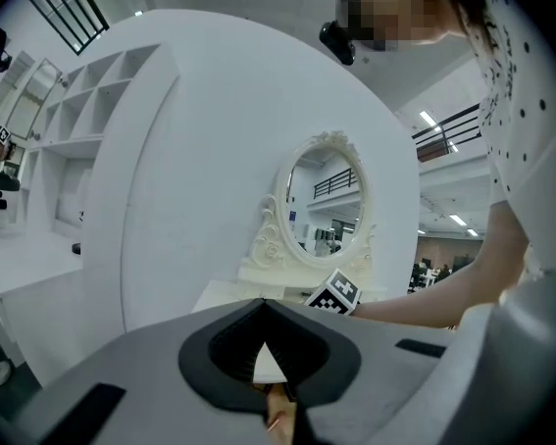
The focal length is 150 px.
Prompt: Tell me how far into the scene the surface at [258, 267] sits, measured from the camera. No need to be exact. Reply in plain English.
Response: From where the picture was taken, the surface at [258, 267] is about 615 millimetres away.

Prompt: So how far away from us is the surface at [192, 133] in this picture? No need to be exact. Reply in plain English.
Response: From the look of it, the surface at [192, 133] is 613 millimetres from the camera.

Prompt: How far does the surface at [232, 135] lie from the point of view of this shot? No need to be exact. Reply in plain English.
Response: The camera depth at the surface at [232, 135] is 656 millimetres.

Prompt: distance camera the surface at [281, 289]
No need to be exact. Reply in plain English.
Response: In camera coordinates, the surface at [281, 289] has a depth of 525 millimetres.

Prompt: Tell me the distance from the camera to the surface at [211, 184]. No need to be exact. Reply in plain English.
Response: From the lens, the surface at [211, 184] is about 631 millimetres away.

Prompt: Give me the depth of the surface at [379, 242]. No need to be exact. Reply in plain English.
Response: The depth of the surface at [379, 242] is 827 millimetres.

